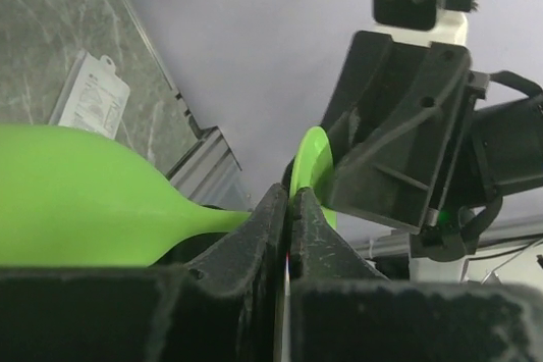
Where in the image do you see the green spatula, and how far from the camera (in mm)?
(13, 190), 156 millimeters

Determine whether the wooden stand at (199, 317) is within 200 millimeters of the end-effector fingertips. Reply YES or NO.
I can't spot any wooden stand.

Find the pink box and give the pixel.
I don't see any pink box in this image.

